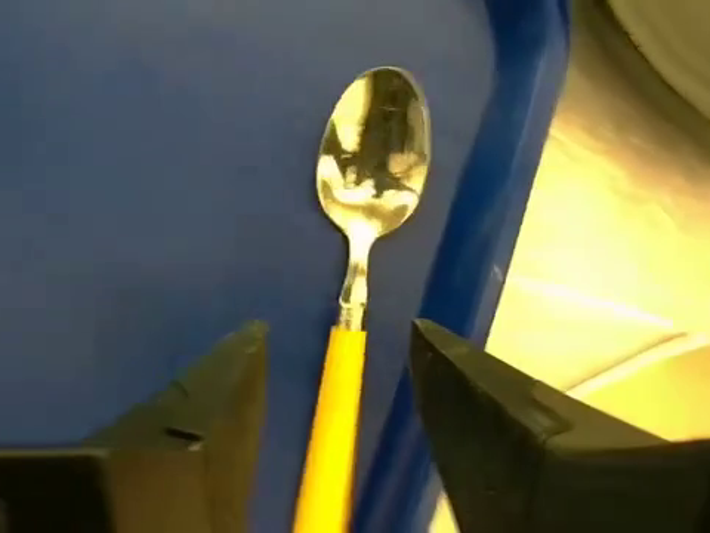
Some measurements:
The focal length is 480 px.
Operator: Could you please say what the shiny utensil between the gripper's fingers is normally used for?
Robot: Eating or stirring food
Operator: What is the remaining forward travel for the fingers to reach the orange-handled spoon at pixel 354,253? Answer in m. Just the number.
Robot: 0.095
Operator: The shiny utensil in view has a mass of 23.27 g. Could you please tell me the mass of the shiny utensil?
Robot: The shiny utensil has a mass of 23.27 g.
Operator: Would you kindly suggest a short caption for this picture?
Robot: Spoon on a blue tray
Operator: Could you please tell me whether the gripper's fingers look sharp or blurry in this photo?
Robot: Blurry
